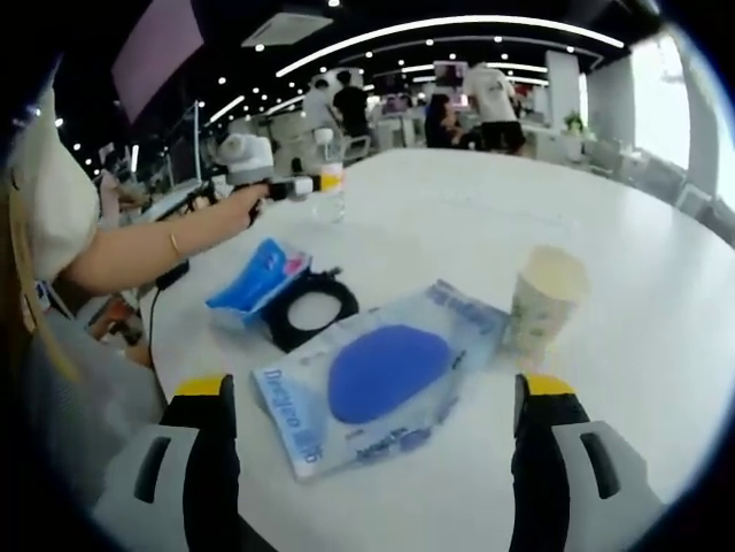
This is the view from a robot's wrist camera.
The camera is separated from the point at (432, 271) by 11.7 inches.
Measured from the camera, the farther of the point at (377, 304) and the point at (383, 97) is the point at (383, 97).
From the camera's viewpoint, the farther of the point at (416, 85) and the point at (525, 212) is the point at (416, 85).
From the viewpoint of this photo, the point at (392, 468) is 5.1 inches away.
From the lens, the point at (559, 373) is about 6.1 inches away.
